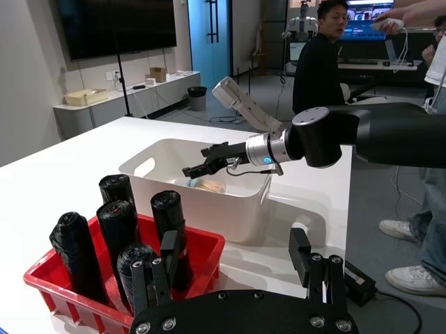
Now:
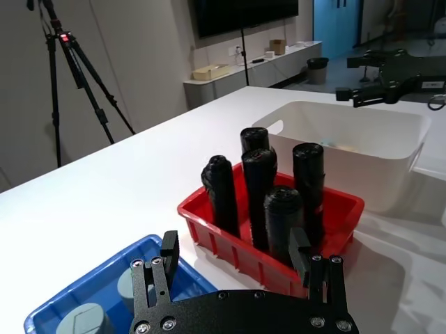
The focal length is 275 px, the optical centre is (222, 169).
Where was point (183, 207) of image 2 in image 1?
[32, 274]
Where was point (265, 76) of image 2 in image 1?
[147, 102]
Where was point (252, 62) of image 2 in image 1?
[133, 88]
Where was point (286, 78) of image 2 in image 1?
[168, 104]
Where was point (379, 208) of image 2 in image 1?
[239, 239]
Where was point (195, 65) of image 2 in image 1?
[67, 88]
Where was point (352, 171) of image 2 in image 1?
[214, 209]
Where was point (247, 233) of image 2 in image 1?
[113, 289]
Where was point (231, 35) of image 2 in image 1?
[109, 60]
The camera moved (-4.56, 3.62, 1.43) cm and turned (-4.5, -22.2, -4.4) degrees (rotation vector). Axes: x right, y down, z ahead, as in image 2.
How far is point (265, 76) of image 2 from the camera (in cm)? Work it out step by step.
Match in image 1: (147, 102)
Lens distortion: small
Corrected for the turn = (147, 102) rotated by (4.5, 22.2, 4.4) degrees = (261, 79)
Shift in x = 261 - 265 = -4 px, too small to triangulate
Estimated depth ≈ 330.1 cm
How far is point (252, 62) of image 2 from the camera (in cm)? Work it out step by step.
Match in image 1: (133, 88)
Lens distortion: small
Corrected for the turn = (133, 88) rotated by (4.5, 22.2, 4.4) degrees = (249, 65)
Shift in x = 249 - 252 = -3 px, too small to triangulate
Estimated depth ≈ 329.1 cm
